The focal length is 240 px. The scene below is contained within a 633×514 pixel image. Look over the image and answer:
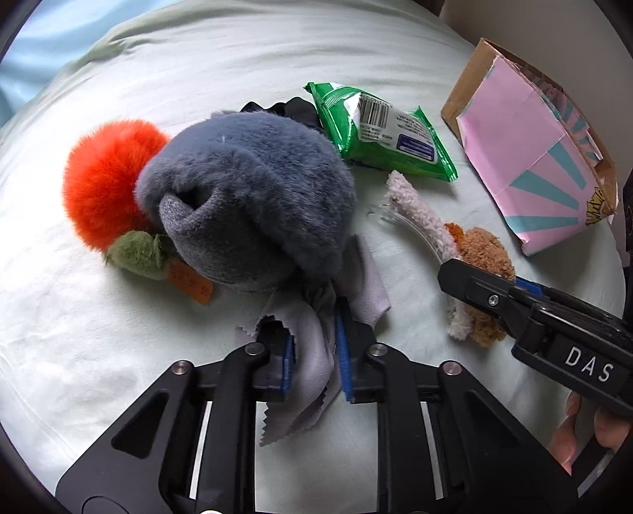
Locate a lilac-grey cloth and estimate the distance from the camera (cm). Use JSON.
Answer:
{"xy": [313, 324], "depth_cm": 9.9}

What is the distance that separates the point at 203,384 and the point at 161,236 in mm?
59

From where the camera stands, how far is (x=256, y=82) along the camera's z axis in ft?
0.604

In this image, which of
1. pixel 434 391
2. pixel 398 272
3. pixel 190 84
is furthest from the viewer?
pixel 190 84

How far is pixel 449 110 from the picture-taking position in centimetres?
18.9

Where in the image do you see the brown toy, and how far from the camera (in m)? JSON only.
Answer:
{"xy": [483, 249], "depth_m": 0.109}

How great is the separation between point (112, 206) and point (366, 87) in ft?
0.756

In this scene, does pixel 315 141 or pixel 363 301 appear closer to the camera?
pixel 315 141

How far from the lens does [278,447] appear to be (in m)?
0.092

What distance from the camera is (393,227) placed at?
14.7cm

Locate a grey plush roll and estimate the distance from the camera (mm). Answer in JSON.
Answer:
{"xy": [253, 198], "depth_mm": 63}

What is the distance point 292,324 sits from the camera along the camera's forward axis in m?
0.098

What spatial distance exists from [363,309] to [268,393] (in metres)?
0.061

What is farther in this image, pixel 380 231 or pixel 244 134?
pixel 380 231

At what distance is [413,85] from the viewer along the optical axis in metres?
0.218

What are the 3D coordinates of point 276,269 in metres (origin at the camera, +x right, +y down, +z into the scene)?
(-0.014, 0.009, 0.083)

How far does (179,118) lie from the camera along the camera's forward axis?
0.159m

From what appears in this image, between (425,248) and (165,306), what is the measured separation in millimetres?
158

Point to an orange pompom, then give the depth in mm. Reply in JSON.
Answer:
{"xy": [111, 186], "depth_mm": 74}

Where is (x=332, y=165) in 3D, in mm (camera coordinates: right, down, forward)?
(6, -28, 86)

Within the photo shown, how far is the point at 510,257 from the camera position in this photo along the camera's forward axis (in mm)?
156
